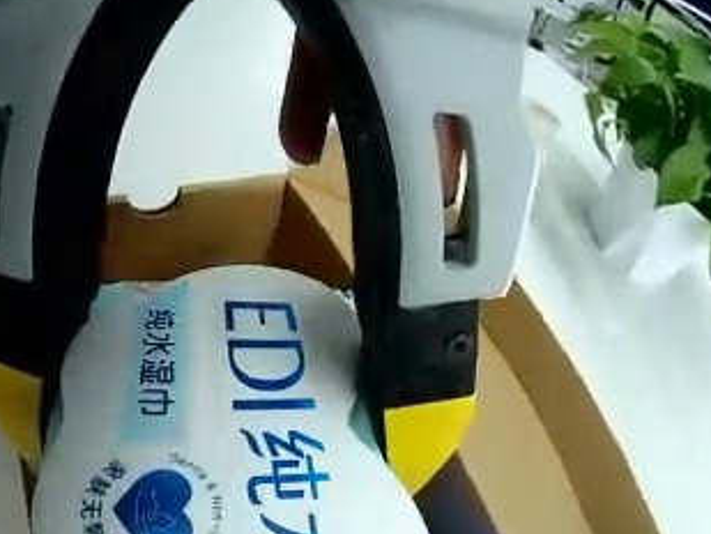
Of the spot at pixel (178, 502) and the open cardboard shoe box at (546, 456), the lower depth value goes to the spot at pixel (178, 502).
The camera is separated from the spot at pixel (279, 456) by 84mm.
Of the spot at pixel (330, 261) and the spot at pixel (178, 461), the one with the larger depth is the spot at pixel (330, 261).
Looking through the camera, the spot at pixel (346, 459) is about 87mm away.
From the viewpoint of this photo, the spot at pixel (67, 387) is 84mm away.
Relative to the camera, the spot at pixel (454, 203) sits at a depth of 83mm.
